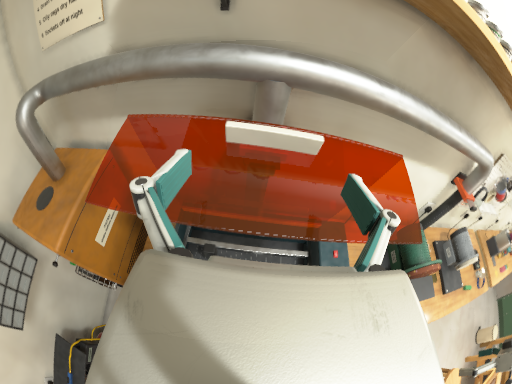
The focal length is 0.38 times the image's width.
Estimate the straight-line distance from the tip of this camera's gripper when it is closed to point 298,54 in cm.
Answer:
28.5

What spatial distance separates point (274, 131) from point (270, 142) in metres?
0.019

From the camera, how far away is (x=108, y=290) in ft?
3.976

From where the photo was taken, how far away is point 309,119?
511 millimetres

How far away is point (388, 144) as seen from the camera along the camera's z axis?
532 millimetres

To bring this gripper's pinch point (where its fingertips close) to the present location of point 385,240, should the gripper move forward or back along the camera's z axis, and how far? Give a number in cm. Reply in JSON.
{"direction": "back", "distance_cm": 6.9}

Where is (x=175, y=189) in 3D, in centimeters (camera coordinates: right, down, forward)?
(-6.2, -0.2, 14.1)

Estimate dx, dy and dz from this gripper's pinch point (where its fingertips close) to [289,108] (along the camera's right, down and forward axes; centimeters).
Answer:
(7.8, -21.0, 31.9)

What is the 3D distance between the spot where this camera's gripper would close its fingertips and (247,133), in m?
0.076

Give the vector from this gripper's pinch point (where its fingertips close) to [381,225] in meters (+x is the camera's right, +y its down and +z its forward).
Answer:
(0.068, 0.039, -0.066)

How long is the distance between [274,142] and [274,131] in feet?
0.059

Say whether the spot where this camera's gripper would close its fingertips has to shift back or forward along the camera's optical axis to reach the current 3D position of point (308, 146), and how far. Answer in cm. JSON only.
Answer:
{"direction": "forward", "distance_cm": 5.9}

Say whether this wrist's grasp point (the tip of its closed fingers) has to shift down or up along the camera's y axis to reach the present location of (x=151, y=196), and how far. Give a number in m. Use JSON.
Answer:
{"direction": "down", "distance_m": 0.020}

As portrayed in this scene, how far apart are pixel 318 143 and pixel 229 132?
0.109 metres

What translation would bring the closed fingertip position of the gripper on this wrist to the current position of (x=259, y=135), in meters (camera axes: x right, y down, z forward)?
(-0.009, -0.049, 0.052)

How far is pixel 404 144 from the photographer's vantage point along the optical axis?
0.517 m

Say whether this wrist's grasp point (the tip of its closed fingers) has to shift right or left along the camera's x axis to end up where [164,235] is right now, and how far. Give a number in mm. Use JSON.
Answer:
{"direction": "left", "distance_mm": 54}

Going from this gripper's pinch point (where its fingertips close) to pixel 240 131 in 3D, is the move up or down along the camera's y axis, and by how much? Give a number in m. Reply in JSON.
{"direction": "up", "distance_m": 0.053}

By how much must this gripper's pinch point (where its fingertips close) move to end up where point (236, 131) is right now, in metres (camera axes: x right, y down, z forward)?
(-0.036, -0.054, 0.049)

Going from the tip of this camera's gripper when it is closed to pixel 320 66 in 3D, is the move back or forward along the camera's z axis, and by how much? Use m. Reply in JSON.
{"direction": "forward", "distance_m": 0.128}
